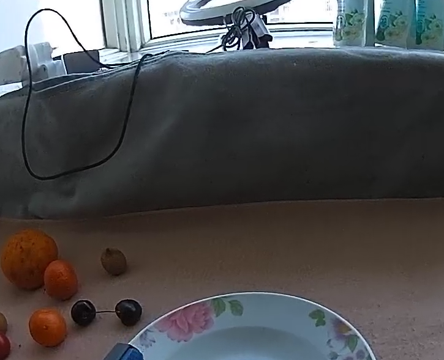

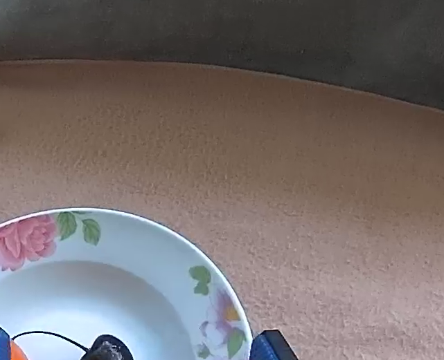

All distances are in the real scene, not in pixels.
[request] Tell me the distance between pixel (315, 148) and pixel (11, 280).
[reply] 216 mm
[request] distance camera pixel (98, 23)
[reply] 308 mm
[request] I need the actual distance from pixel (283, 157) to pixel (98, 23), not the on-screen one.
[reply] 172 mm
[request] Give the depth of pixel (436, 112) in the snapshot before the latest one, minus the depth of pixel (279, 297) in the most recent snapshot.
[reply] 141 mm
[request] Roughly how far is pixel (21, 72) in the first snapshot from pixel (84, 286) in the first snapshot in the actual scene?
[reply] 302 mm
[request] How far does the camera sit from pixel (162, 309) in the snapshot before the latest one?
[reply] 329 mm
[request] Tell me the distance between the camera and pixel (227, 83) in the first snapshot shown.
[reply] 389 mm
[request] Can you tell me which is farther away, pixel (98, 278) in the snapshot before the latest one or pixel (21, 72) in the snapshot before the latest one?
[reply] pixel (21, 72) in the snapshot before the latest one
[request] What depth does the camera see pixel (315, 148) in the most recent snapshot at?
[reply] 300 mm
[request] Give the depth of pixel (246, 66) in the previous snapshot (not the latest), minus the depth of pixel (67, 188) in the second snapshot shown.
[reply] 114 mm
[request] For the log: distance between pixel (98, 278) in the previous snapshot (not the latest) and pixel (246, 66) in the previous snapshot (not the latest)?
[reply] 273 mm
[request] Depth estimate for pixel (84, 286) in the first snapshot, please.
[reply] 375 mm
